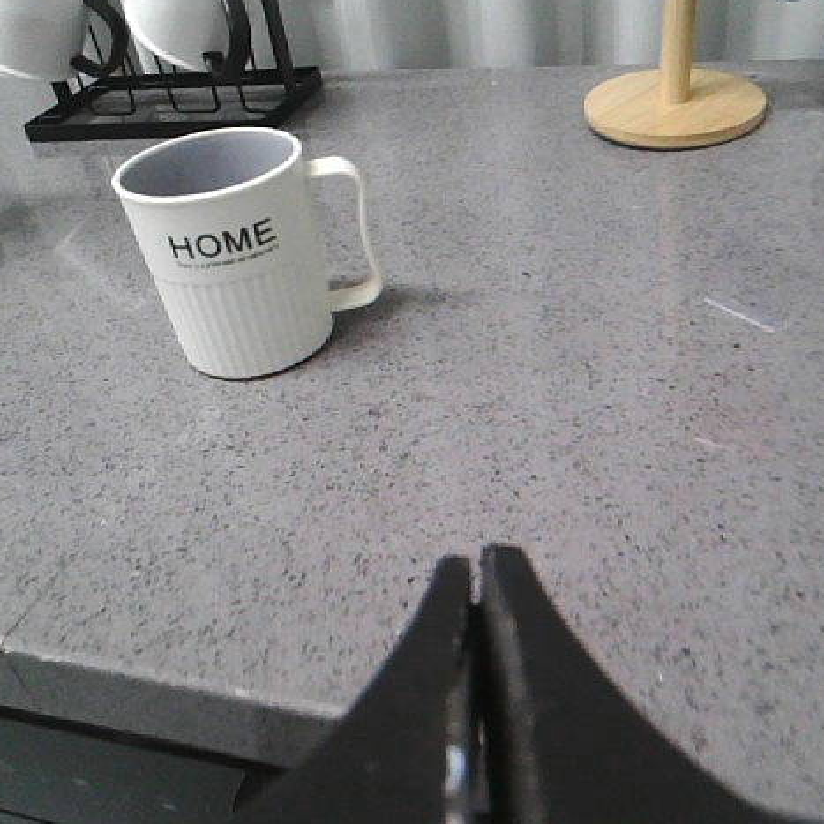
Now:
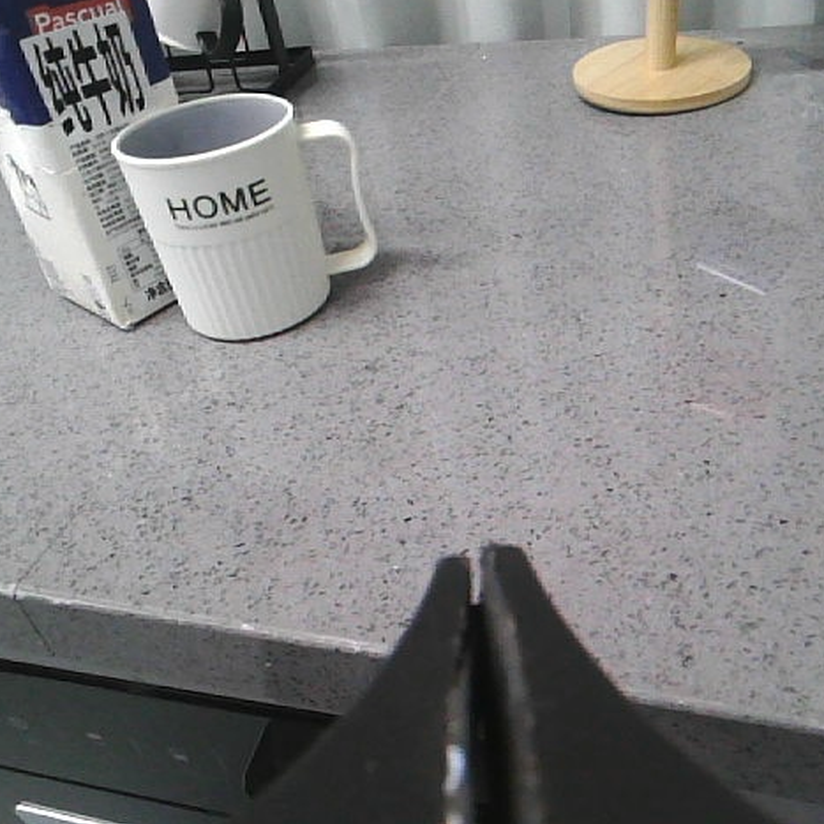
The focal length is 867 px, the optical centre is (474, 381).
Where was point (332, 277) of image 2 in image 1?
[336, 315]
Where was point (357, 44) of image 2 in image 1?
[366, 65]
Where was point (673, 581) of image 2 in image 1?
[686, 658]
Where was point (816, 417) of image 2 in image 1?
out of view
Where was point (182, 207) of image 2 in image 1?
[184, 245]
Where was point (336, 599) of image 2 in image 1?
[334, 665]
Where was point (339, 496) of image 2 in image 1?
[340, 552]
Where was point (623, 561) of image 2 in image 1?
[634, 633]
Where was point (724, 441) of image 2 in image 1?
[738, 505]
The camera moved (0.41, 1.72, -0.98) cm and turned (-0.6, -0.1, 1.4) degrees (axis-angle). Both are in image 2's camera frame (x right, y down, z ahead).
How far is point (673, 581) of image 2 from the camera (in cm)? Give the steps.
Match in image 1: (686, 658)
Lens distortion: small
Without the rotation = (686, 658) rotated by (0.6, 0.1, -1.4) degrees = (693, 643)
Disparity in y = 643 - 581 = 62 px
Pixels from centre = 643 - 381 = 262 px
Depth = (focal length * move down - pixels from centre * move ahead) / disparity = (867 * 1.72 - 262 * (-0.98)) / 62 = (1491.24 - (-256.76)) / 62 = 1748 / 62 = 28.2 cm
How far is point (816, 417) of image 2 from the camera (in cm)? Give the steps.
Match in image 1: out of view, so can't triangulate
Depth ~ 33.4 cm
